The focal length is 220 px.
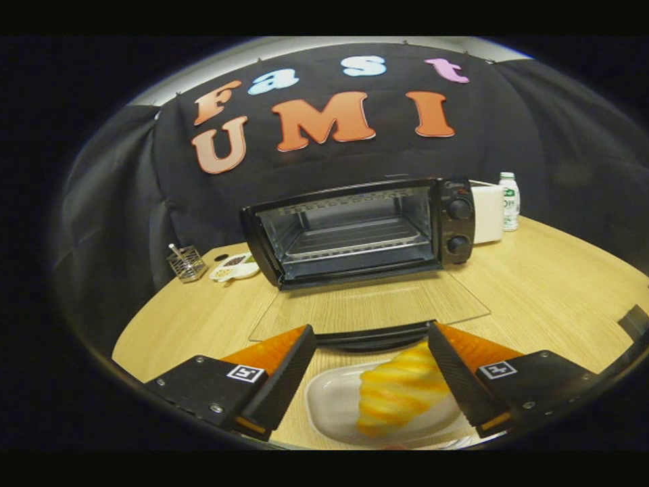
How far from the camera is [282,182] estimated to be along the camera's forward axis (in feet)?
2.805

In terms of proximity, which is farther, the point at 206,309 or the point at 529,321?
the point at 206,309

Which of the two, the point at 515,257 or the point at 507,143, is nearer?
the point at 515,257

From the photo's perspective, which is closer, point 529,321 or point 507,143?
point 529,321

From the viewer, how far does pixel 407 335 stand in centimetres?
20.9

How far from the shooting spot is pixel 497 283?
270 millimetres

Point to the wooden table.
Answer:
(561, 291)

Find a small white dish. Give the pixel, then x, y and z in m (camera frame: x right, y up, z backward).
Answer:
(331, 406), at (-0.004, -0.175, -0.155)

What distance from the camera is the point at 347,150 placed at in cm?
76.5

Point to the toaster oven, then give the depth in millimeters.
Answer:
(365, 226), 522 millimeters

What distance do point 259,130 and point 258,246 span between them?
2.228ft

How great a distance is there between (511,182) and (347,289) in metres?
0.512

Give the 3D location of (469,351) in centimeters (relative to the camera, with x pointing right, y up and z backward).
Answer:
(7.2, -6.5, -8.3)

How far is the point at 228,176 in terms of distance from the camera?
86.7cm

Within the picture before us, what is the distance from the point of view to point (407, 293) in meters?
0.321

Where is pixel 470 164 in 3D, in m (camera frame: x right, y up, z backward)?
(0.567, 0.386, -0.699)

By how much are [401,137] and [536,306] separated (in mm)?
770

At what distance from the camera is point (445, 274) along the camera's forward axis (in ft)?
1.113

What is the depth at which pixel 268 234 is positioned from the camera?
15.00 inches

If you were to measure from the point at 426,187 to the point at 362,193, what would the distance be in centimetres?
10.0

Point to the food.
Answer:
(399, 392)
